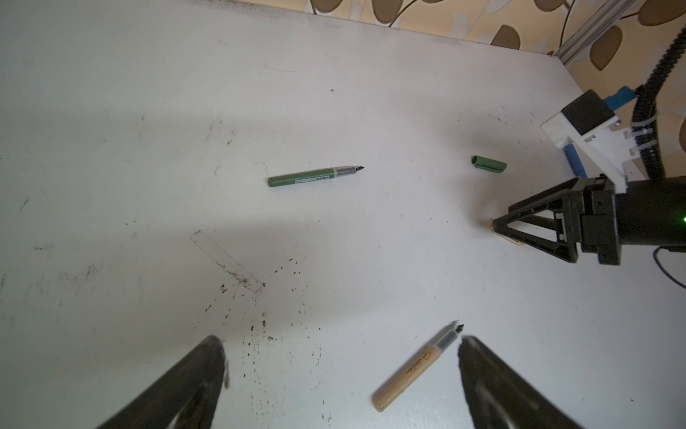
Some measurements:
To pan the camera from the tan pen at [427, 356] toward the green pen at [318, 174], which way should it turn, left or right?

left

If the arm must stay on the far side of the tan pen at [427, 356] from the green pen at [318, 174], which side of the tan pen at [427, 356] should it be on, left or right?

right

